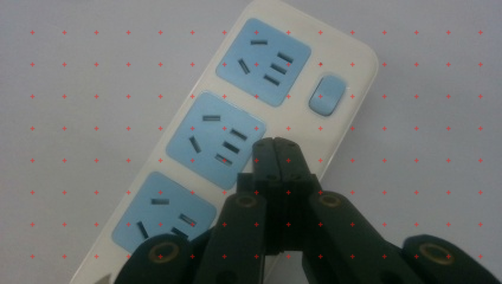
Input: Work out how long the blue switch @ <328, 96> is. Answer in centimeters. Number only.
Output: 1.9
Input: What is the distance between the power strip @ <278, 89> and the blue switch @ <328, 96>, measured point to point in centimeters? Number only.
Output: 2.2
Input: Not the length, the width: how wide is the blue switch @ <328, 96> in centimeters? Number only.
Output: 1.1
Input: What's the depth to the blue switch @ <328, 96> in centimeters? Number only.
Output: 11.3
